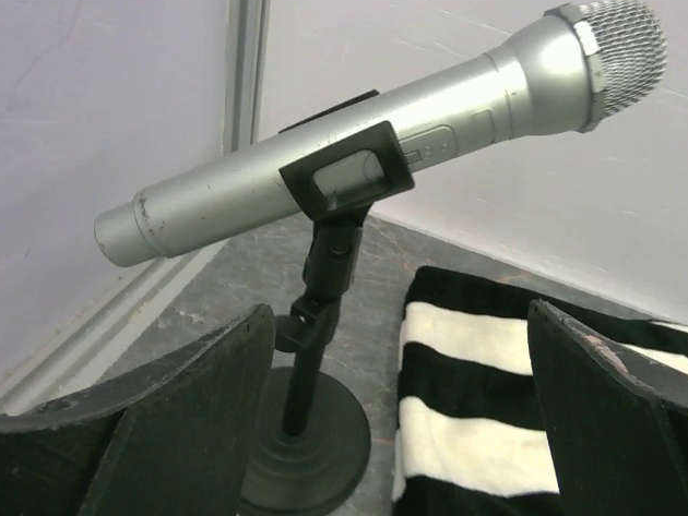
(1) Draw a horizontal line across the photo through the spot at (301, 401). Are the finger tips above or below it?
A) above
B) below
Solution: A
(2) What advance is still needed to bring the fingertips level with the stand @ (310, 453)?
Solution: 1.6 cm
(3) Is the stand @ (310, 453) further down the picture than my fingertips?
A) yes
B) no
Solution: A
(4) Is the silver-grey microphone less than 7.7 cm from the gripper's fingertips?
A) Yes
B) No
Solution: B
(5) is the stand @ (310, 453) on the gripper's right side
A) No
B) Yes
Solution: A
